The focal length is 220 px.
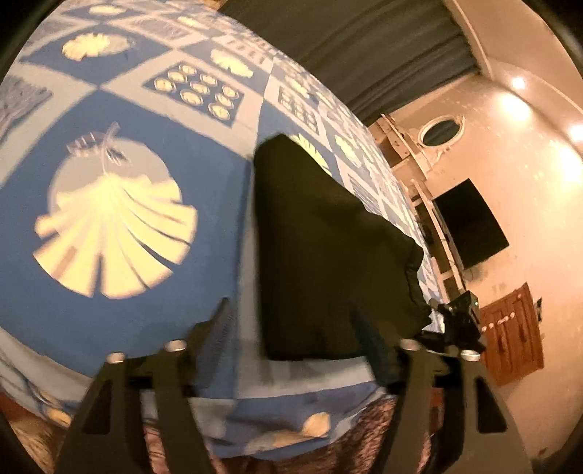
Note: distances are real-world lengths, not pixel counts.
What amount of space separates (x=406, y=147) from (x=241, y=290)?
108.84 inches

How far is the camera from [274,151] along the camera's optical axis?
24.5cm

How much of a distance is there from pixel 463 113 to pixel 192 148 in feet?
11.737

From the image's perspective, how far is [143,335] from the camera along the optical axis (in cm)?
10.7

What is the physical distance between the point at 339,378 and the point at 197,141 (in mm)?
305

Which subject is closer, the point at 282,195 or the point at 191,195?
the point at 191,195

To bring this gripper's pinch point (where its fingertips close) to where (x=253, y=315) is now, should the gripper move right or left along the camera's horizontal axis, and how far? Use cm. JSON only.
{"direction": "left", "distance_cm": 3.1}

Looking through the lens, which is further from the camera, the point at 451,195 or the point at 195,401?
the point at 451,195

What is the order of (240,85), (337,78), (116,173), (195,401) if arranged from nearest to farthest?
(195,401) < (116,173) < (240,85) < (337,78)

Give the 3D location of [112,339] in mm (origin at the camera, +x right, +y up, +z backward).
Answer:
(-107, -57, -91)

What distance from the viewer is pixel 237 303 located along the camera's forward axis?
168mm

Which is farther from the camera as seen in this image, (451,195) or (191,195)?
(451,195)

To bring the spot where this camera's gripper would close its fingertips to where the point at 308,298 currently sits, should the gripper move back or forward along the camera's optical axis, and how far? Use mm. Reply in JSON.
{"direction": "forward", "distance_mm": 47}

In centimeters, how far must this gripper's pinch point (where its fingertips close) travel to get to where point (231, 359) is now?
6.7

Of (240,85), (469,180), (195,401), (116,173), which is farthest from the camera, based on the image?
(469,180)

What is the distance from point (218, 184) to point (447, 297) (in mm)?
1961

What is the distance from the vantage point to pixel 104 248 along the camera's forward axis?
0.356 ft

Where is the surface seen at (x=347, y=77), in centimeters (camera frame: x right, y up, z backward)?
(76.3, 227.9, -236.2)

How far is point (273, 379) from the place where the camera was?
15.7 cm

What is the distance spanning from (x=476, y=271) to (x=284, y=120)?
211.2 cm

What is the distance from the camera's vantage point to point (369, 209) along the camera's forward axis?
528 millimetres

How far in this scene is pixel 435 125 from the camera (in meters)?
2.441

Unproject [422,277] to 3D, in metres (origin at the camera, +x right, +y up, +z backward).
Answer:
(0.457, -0.116, -0.679)

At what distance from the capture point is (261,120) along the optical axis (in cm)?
34.8

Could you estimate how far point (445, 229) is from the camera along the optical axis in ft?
5.717

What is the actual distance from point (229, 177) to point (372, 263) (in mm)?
201

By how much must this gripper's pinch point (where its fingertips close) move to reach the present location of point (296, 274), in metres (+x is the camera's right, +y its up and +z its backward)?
(0.004, 0.010, -0.049)
